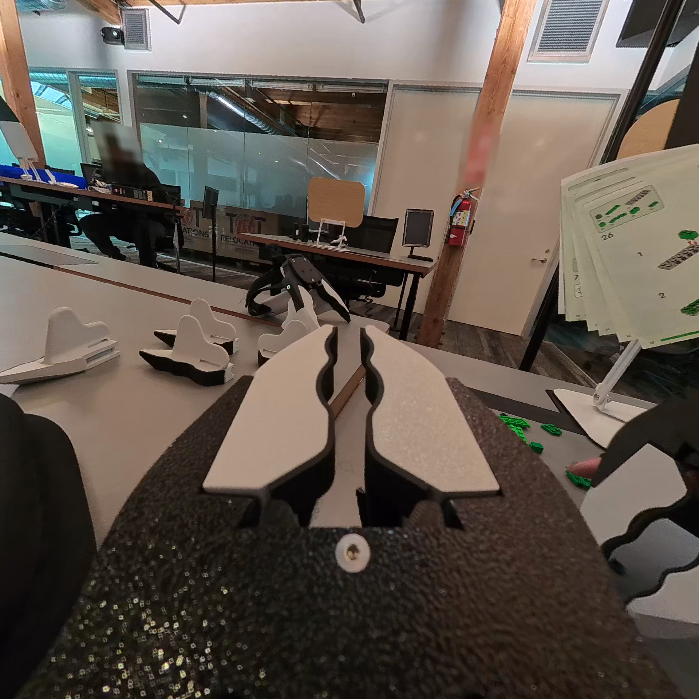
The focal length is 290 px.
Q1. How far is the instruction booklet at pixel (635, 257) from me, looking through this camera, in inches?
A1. The camera is 12.2 in from the instruction booklet at pixel (635, 257).

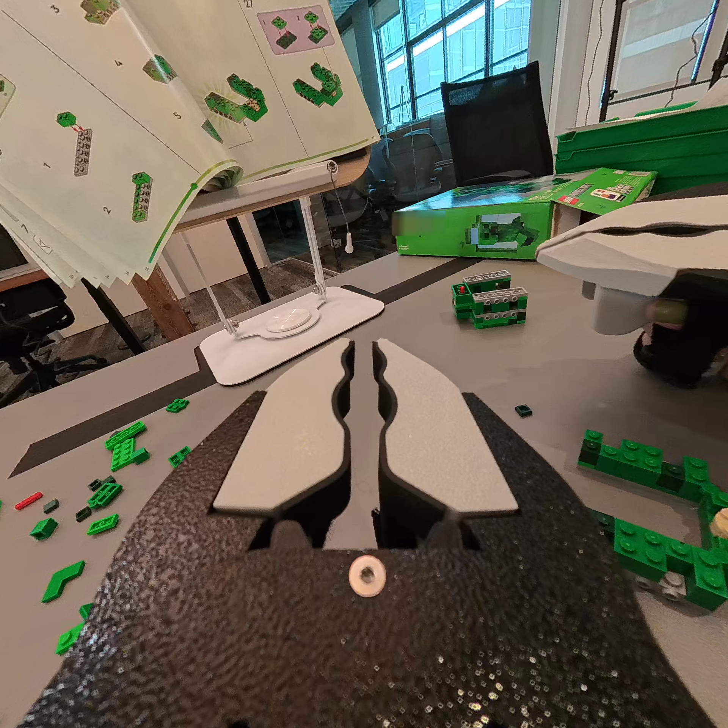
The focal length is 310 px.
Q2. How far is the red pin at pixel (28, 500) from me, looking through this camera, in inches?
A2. The camera is 9.3 in from the red pin at pixel (28, 500).

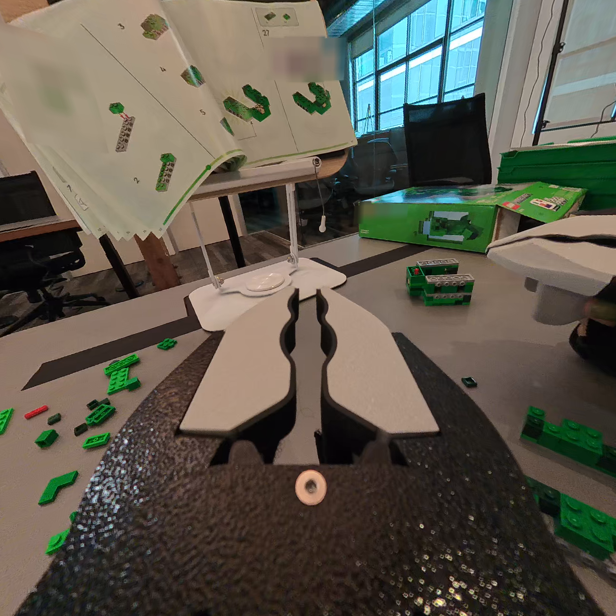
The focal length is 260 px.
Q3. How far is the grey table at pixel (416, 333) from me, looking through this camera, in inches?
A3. The camera is 10.6 in from the grey table at pixel (416, 333).

